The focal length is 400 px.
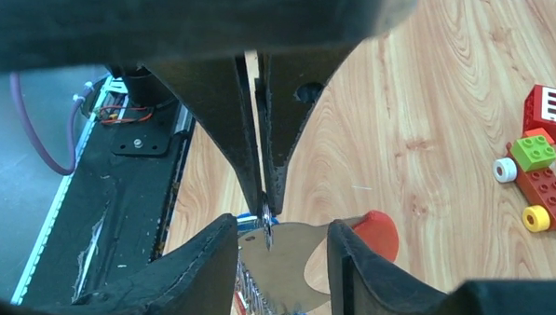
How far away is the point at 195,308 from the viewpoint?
0.285 feet

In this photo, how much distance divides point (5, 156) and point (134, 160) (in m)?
0.17

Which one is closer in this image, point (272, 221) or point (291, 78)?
point (291, 78)

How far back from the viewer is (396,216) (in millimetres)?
433

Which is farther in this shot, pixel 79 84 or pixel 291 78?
pixel 79 84

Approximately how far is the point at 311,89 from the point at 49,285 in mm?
412

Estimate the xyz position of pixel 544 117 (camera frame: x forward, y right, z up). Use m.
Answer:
(0.461, 0.318, 0.047)

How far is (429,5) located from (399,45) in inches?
4.67

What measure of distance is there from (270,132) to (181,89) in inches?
1.24

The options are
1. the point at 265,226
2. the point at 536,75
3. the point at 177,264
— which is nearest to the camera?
the point at 177,264

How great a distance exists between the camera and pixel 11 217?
45.8 centimetres

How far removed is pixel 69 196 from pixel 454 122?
18.85 inches

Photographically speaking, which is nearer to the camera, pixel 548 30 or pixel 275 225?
pixel 275 225

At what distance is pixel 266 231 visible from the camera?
169 millimetres

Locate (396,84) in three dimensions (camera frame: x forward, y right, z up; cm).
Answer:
(55.2, 16.5, 10.1)

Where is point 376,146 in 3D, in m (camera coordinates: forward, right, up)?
(0.490, 0.122, 0.013)

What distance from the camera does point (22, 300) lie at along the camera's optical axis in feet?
1.31

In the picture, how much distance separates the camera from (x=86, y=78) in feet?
1.92

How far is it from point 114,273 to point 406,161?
1.144ft

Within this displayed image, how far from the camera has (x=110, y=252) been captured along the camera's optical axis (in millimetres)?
428

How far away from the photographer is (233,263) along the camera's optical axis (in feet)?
0.45

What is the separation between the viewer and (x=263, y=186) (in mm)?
152

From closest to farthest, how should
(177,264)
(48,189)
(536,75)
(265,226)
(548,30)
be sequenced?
1. (177,264)
2. (265,226)
3. (48,189)
4. (536,75)
5. (548,30)
